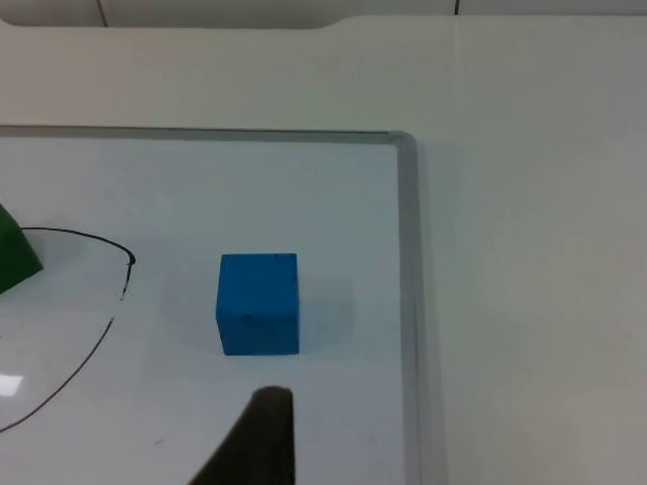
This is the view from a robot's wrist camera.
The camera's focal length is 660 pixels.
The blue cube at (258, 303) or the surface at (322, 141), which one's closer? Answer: The blue cube at (258, 303) is closest.
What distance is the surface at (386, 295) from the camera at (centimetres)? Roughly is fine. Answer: Maybe 46cm.
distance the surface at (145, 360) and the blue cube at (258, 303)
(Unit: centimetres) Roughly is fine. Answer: Somewhere around 10cm.
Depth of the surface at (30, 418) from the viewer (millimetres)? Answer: That's 411mm.
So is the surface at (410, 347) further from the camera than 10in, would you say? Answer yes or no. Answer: yes
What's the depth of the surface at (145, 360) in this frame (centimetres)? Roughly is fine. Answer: Looks like 43cm.
